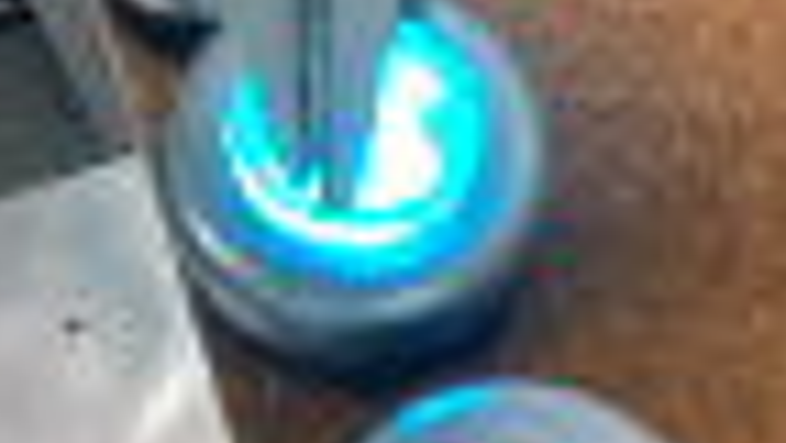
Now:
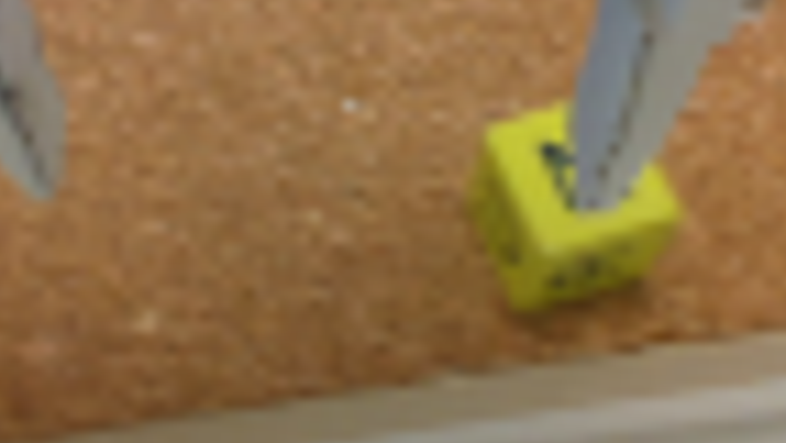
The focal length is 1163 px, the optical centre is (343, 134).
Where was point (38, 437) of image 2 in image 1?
out of view
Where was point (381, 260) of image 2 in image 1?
out of view
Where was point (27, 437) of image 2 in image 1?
out of view
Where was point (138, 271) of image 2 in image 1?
out of view
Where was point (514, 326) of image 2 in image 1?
out of view
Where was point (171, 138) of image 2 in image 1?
out of view
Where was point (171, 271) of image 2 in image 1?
out of view
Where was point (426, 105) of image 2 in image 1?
out of view
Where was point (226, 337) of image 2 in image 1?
out of view
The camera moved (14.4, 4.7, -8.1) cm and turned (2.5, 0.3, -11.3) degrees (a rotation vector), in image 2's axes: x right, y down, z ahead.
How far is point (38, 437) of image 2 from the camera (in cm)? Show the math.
In image 1: out of view, so can't triangulate
Estimated depth: about 26.6 cm
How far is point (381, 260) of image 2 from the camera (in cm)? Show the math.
In image 1: out of view, so can't triangulate
Estimated depth: about 28.8 cm
